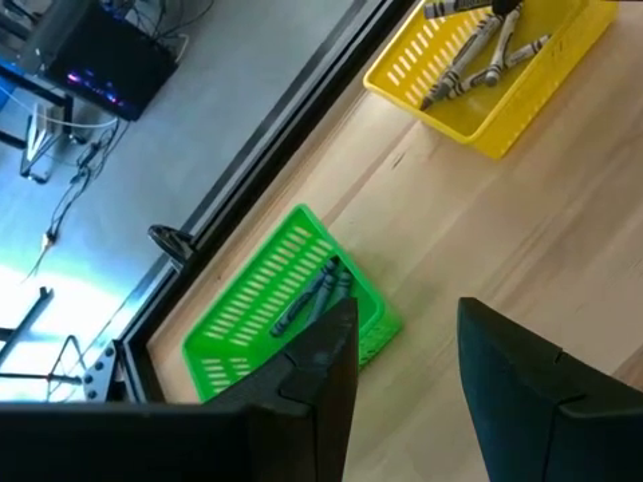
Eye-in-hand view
- left or right of the gripper, the yellow bin at (415,55)? Tell me briefly.
- Right, no doubt.
- After going 20 centimetres forward, am I still short of the yellow bin at (415,55)? Reply YES or NO.
- YES
